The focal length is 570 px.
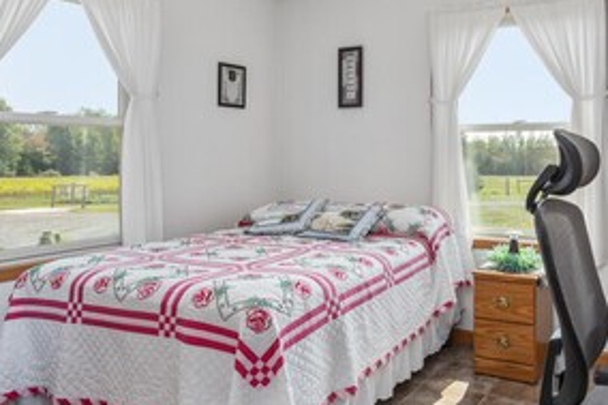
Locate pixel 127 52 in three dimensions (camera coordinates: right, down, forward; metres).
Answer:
(-1.00, -0.90, 3.55)

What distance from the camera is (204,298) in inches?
88.2

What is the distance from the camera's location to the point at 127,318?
2416 mm

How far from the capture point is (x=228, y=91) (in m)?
4.22

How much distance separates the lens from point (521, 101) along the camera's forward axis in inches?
139

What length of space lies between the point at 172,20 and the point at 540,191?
2.95 metres

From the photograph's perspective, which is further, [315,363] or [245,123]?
[245,123]

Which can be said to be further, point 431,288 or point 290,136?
point 290,136

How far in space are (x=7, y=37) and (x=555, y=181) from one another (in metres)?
2.70

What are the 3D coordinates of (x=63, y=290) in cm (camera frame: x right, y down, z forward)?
(-97, 36, 265)

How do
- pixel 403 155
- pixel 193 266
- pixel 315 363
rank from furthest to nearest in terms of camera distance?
pixel 403 155 → pixel 193 266 → pixel 315 363

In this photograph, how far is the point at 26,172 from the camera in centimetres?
330

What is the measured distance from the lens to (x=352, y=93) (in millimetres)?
4193

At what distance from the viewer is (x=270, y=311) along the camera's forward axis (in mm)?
2093

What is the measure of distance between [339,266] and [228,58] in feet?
7.06

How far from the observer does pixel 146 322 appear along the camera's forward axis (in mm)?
2363

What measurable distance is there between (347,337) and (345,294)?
18 centimetres

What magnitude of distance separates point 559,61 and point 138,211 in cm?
271

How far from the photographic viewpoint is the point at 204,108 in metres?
4.08

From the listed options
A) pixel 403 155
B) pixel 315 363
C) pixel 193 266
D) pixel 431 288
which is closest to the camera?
pixel 315 363

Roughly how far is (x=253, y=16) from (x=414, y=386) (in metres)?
2.92

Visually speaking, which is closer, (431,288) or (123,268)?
(123,268)

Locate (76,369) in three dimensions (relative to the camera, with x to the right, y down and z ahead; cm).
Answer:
(-90, 67, 261)
